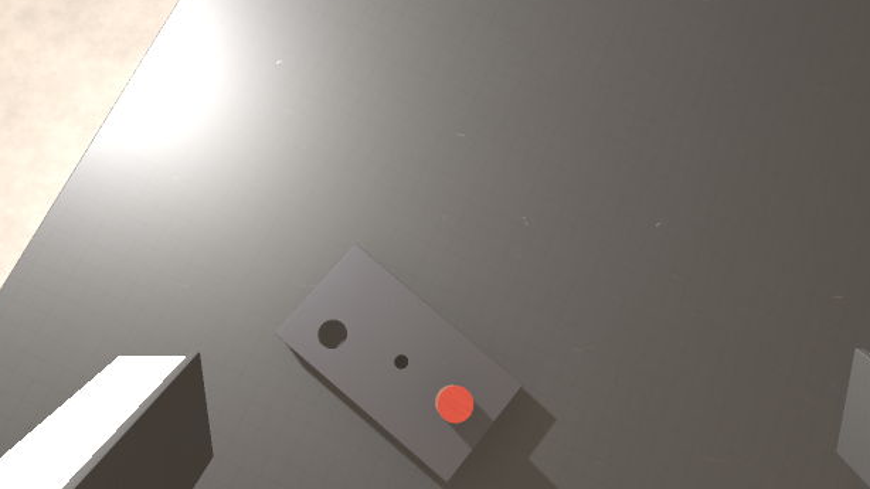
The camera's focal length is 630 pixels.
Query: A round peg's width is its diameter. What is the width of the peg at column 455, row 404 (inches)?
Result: 1 inch
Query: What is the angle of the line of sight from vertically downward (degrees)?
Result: 12°
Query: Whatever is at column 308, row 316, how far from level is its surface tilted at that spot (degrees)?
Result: 0°
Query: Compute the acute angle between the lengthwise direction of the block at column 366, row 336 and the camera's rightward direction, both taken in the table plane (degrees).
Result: 40°
